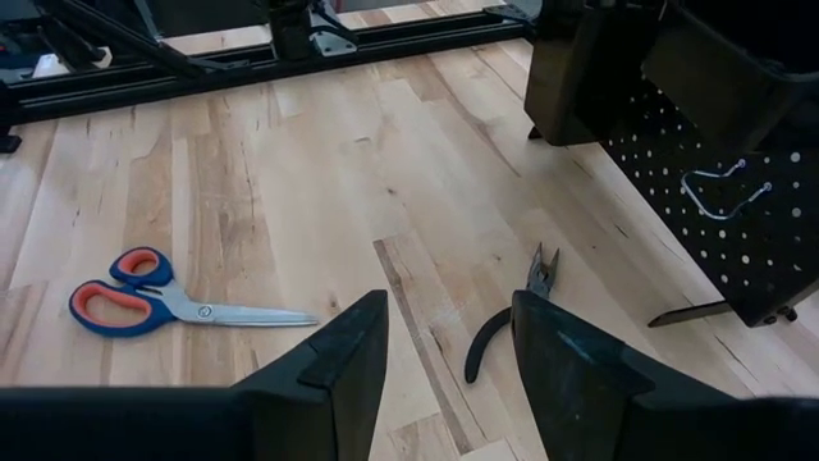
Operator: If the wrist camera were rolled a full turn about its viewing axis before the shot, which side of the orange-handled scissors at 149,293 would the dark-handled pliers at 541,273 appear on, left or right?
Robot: right
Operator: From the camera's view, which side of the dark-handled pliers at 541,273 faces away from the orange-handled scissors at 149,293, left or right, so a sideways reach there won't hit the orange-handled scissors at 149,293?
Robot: right
